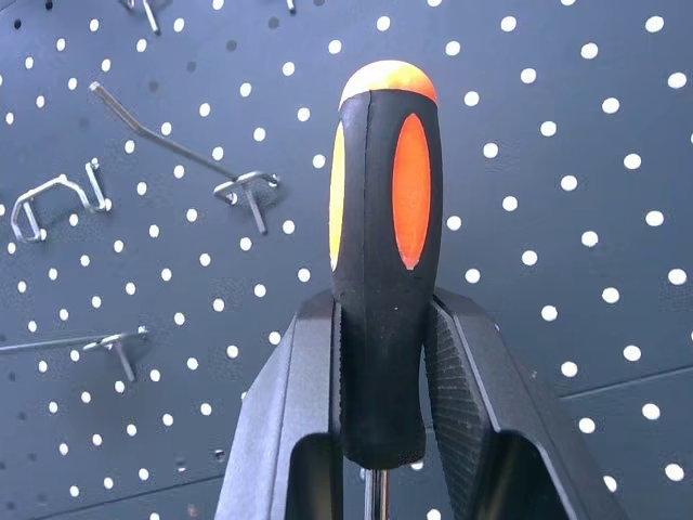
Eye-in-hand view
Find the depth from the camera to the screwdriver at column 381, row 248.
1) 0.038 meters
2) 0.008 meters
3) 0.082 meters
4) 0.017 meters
3)
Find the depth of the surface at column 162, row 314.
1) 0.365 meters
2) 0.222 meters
2)
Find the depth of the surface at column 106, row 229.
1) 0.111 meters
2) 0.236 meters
2)
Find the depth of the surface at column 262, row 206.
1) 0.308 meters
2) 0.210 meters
2)
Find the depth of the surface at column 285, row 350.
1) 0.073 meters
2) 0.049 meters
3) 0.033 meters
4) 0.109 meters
1)
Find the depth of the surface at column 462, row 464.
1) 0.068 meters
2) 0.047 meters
1)
